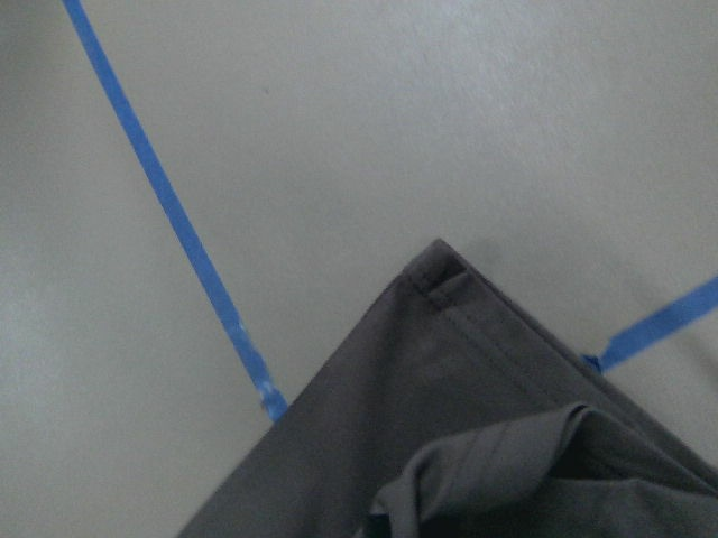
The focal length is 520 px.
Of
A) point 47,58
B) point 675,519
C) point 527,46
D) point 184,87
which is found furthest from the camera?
point 47,58

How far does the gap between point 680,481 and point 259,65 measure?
0.845 feet

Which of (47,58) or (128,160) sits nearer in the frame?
(128,160)

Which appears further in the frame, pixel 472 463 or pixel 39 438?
pixel 39 438

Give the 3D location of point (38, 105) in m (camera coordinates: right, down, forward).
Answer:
(-0.189, -0.095, 0.304)

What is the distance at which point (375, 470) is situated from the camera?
223 mm

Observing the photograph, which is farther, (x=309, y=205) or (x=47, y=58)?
(x=47, y=58)

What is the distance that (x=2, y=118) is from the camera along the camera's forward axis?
0.312 m

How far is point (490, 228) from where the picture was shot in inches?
8.65

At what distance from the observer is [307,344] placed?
0.785ft

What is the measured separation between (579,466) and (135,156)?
25.9 centimetres

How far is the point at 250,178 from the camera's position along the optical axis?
259 mm

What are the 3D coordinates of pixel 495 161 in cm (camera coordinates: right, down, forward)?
(5.8, -4.5, 22.3)

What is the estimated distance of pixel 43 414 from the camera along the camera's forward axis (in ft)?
0.914

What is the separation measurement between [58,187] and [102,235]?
0.144 ft

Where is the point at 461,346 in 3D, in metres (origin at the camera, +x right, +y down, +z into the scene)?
(0.042, 0.033, 0.218)

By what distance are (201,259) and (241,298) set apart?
31 millimetres

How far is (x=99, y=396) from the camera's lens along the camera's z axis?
26.9 cm

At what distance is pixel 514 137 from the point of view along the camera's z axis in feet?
0.726

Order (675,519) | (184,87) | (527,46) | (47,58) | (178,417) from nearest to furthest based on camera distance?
(675,519) < (527,46) < (178,417) < (184,87) < (47,58)

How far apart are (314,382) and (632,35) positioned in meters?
0.201

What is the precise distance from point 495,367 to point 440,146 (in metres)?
0.099

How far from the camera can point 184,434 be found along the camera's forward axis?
0.253m
